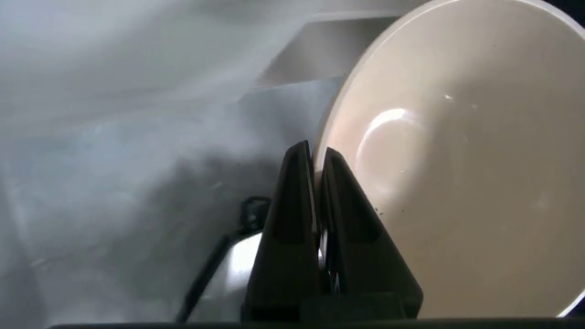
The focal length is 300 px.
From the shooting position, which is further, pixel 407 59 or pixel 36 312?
pixel 36 312

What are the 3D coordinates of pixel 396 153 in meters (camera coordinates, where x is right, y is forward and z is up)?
(0.065, 0.187, 0.010)

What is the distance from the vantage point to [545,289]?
0.157 m

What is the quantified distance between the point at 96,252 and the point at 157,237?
4.42 inches

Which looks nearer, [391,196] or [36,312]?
[391,196]

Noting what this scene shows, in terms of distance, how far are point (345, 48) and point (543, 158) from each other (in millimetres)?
575

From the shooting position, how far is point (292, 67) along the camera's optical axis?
627 mm

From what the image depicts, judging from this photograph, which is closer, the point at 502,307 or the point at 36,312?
the point at 502,307

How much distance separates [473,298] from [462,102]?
112 mm

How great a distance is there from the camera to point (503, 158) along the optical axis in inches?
7.05

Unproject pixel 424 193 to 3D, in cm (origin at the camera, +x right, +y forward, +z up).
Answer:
(8.4, 18.9, -1.5)

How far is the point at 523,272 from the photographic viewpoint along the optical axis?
0.165m

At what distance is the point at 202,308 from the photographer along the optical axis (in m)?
0.457

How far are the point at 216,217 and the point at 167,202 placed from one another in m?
0.108

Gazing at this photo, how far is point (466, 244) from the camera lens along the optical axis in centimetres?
17.9

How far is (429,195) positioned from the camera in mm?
189

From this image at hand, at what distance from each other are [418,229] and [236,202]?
549 millimetres

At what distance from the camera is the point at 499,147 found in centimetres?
17.9

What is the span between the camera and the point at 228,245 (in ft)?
1.510

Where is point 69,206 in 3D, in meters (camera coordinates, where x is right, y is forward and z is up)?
(-0.420, 0.560, -0.069)

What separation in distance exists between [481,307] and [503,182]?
74mm
